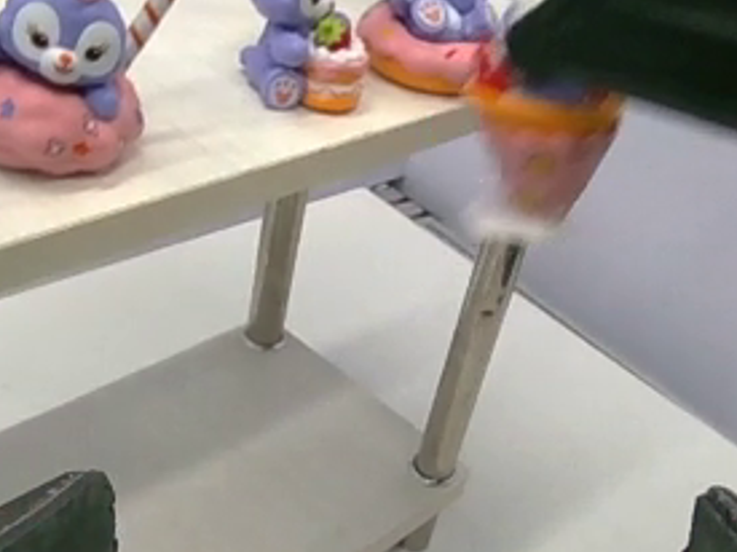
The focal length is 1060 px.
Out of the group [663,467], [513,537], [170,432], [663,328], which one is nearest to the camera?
[170,432]

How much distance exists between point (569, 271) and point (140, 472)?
19.85 inches

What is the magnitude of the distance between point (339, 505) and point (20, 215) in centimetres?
35.8

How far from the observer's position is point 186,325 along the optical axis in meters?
0.84

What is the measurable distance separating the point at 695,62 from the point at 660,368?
27.54 inches

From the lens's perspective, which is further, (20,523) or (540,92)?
(540,92)

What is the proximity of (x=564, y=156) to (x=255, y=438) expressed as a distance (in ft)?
1.28

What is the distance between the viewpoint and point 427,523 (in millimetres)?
680

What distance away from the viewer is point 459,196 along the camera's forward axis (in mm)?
1089

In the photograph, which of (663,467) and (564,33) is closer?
(564,33)

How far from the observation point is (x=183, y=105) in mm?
378

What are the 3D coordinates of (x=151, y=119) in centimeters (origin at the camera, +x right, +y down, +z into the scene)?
(-7.2, -5.2, 36.5)

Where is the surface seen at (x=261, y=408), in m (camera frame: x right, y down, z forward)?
(-0.068, 0.086, 0.677)

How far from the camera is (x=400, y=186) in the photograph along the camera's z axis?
3.737ft

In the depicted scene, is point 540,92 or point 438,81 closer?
point 540,92

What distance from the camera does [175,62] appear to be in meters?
0.41

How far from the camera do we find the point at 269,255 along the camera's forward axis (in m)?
0.69

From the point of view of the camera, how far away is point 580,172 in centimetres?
31.7

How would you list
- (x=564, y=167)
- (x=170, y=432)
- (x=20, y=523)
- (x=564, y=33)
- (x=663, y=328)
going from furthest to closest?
1. (x=663, y=328)
2. (x=170, y=432)
3. (x=564, y=167)
4. (x=564, y=33)
5. (x=20, y=523)

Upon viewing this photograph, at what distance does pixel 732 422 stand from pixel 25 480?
592mm

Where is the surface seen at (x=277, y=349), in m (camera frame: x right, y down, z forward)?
(-0.062, 0.052, 0.731)

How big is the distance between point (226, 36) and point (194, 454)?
286mm

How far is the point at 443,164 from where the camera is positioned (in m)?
1.10
